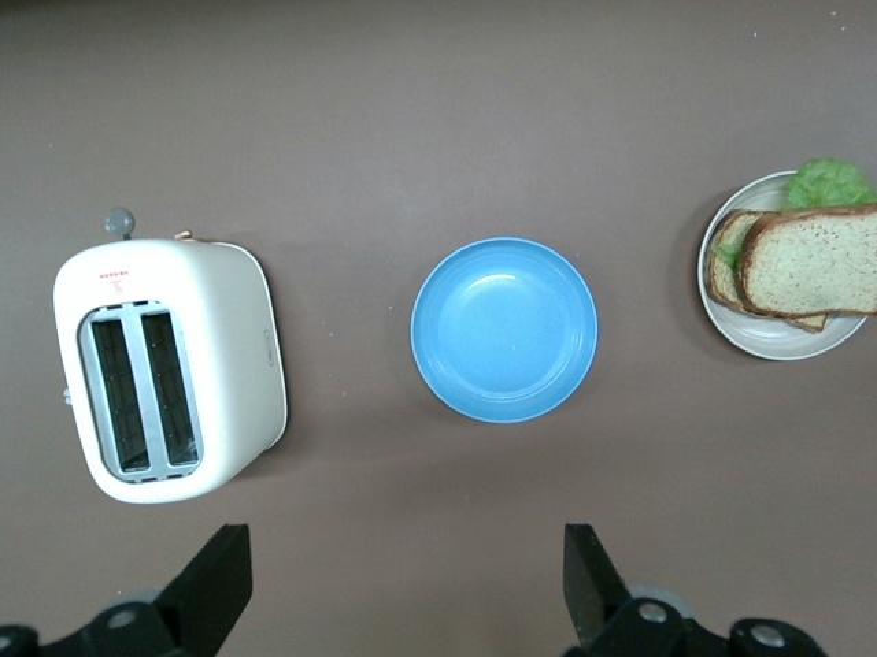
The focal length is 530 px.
The round blue plate located at <506, 329>: how wide? 19.8cm.
Could you estimate how far the beige plate located at <768, 337> is from the camera? 57.7cm.
Looking at this photo, what's the depth of the round blue plate located at <506, 329>? 57.7cm.
